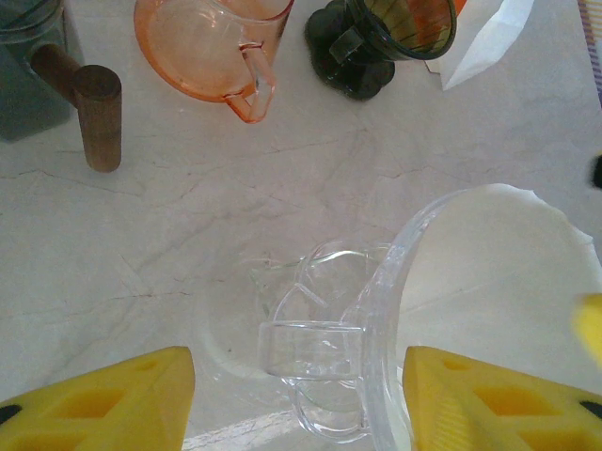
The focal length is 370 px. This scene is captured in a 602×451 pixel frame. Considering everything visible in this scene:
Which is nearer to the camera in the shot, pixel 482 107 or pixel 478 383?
pixel 478 383

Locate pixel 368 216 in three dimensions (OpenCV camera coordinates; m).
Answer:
(0.065, -0.009, 0.333)

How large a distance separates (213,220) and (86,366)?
0.121m

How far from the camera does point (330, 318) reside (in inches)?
11.66

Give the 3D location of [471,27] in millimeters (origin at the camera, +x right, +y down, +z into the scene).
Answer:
(175, -197, 362)

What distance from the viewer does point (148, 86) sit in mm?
263

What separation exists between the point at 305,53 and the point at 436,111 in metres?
0.163

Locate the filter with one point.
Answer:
(498, 272)

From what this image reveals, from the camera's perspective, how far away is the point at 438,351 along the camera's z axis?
8.4cm

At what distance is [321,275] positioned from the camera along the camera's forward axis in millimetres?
300

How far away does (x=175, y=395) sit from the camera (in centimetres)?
8.1

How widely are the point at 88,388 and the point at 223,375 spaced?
197mm

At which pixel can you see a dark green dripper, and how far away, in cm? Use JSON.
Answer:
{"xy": [386, 37], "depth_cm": 26.3}

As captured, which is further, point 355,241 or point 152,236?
point 355,241

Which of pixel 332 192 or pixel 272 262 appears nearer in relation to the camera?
pixel 272 262

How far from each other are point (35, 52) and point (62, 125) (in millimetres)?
78

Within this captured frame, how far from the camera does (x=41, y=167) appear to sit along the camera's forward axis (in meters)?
0.226

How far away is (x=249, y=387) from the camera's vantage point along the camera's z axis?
0.853ft

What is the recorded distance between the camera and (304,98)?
32.3 cm
